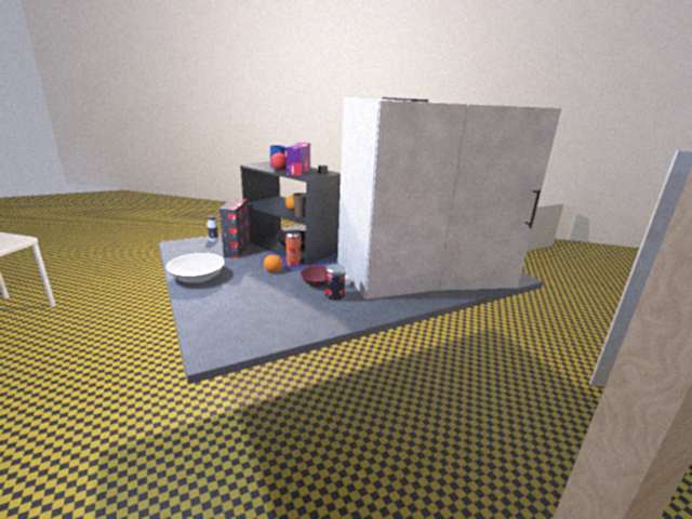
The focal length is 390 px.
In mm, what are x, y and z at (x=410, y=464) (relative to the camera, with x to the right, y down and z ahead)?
(255, 812, 1530)

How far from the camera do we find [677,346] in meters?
0.416

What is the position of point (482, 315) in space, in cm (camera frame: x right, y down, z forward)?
(92.3, 37.6, 260.5)

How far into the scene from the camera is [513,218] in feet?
4.339

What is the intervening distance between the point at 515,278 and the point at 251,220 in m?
1.135

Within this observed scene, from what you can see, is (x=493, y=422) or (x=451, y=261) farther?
(x=493, y=422)

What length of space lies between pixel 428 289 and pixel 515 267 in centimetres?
32.7

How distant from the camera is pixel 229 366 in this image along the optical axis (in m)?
0.981

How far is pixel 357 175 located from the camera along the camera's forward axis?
1.284 m

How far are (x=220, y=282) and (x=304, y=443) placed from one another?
2.510 feet

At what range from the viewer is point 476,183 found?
49.27 inches

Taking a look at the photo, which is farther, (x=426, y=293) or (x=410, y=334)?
(x=410, y=334)

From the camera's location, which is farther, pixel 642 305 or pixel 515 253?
pixel 515 253

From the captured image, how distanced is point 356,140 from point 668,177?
1.319 meters

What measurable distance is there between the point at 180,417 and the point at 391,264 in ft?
3.882

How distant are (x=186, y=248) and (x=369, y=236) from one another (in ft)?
2.876

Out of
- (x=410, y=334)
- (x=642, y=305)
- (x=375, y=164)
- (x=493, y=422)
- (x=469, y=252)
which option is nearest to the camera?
(x=642, y=305)

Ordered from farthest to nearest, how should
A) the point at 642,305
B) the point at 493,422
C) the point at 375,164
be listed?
the point at 493,422
the point at 375,164
the point at 642,305

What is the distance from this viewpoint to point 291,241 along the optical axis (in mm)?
1490

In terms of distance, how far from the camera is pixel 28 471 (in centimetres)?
143.3

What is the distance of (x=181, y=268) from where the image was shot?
1.430 meters

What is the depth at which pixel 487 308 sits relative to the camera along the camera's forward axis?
2.688m

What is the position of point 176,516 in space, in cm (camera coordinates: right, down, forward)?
(-57.4, 87.1, 130.8)
